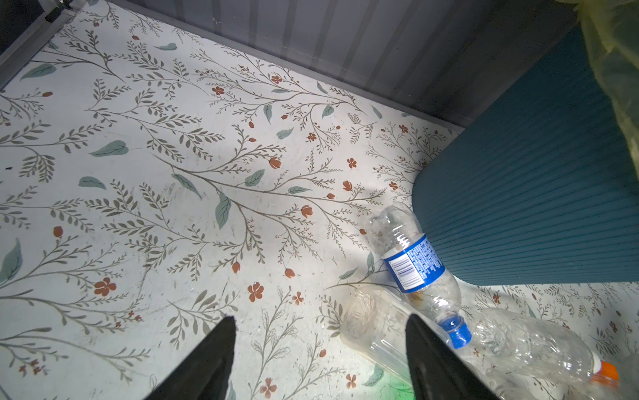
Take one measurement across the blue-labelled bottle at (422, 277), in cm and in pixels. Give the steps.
Physical size ≈ 5.3 cm
Endpoints: (401, 291), (443, 265)
Apparent size = √((443 - 401)² + (291 - 265)²) = 49 px
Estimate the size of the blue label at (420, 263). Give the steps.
Physical size ≈ 5.2 cm
Endpoints: (394, 279), (436, 254)
Apparent size = √((436 - 394)² + (279 - 254)²) = 49 px
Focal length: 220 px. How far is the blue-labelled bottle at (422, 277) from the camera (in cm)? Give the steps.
Distance from the camera = focal length · physical size / apparent size = 220 · 5.3 / 49 = 23.8 cm
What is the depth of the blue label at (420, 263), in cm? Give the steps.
Distance from the camera = focal length · physical size / apparent size = 220 · 5.2 / 49 = 23.3 cm
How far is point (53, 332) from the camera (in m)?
0.175
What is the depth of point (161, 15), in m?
0.354
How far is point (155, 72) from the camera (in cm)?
29.2
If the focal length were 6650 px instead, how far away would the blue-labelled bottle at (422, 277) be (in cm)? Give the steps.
Distance from the camera = focal length · physical size / apparent size = 6650 · 5.3 / 49 = 719.3 cm
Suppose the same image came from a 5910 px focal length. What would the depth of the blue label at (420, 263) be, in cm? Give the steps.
Distance from the camera = focal length · physical size / apparent size = 5910 · 5.2 / 49 = 627.2 cm
